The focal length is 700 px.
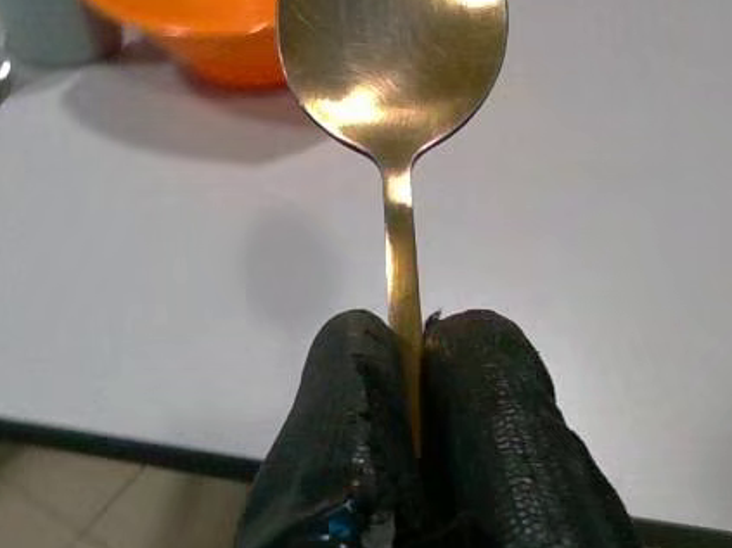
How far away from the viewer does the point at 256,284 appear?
289mm

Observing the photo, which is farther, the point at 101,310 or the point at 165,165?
the point at 165,165

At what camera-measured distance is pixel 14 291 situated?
0.28 m

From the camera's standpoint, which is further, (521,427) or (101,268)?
(101,268)

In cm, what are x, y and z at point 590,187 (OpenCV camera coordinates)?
(10.9, -4.2, 34.2)

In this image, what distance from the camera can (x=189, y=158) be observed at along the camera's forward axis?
363mm

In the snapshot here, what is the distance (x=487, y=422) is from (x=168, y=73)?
1.337 ft

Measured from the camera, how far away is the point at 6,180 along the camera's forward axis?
34.6 cm

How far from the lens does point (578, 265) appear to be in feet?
0.98

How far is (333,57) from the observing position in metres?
0.12

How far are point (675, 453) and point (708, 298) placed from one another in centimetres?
8.2

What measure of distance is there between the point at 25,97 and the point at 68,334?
0.21 metres

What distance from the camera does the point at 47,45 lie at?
422mm

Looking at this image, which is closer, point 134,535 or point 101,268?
point 101,268

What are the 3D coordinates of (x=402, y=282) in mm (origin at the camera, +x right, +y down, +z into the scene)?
(5, 1, 106)

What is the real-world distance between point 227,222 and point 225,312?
5.9cm

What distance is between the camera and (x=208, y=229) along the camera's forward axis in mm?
317

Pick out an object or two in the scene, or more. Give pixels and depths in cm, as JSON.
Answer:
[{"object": "gold spoon", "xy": [391, 16], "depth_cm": 12.4}]
